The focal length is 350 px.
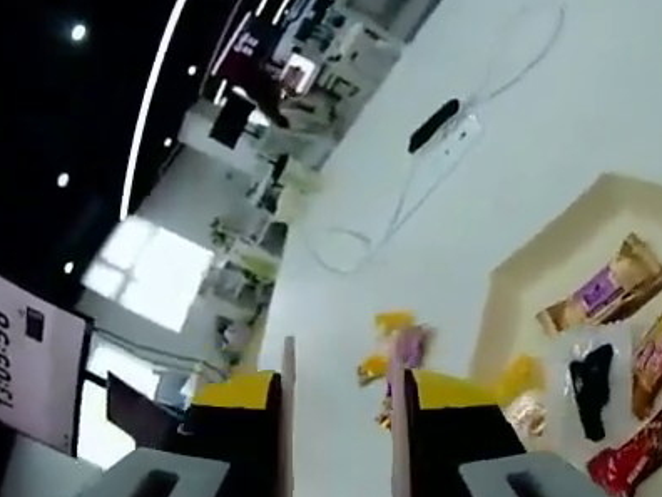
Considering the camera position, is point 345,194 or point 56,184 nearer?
point 345,194

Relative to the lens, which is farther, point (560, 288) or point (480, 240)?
point (480, 240)

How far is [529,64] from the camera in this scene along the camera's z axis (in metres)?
0.258

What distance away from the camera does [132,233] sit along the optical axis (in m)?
4.346

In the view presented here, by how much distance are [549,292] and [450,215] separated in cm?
14.8

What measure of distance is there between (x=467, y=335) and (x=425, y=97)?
0.331 meters

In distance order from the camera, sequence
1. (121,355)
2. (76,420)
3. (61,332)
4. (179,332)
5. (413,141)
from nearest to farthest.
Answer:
(413,141) → (61,332) → (76,420) → (121,355) → (179,332)

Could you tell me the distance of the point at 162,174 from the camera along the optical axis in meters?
4.337

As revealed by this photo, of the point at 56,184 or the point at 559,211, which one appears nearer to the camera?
the point at 559,211

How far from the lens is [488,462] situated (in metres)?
0.057

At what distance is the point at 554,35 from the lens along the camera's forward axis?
22.9 centimetres

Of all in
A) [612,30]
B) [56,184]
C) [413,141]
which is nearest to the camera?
[612,30]

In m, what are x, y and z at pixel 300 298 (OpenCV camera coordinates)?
(-0.058, 0.095, 0.664)

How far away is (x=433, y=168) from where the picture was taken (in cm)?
37.3

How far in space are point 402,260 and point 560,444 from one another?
0.263 meters

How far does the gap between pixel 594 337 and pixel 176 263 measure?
4.957 m

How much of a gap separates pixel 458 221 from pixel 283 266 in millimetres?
608

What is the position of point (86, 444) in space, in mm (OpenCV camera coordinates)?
(-2572, 2162, 2655)

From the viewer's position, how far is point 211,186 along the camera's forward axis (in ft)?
14.954

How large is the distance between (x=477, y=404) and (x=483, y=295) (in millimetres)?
185

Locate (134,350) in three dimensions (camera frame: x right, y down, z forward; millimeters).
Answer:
(-2582, 1411, 4046)

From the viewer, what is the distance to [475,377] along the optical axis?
201mm

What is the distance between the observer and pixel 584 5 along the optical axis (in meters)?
0.194
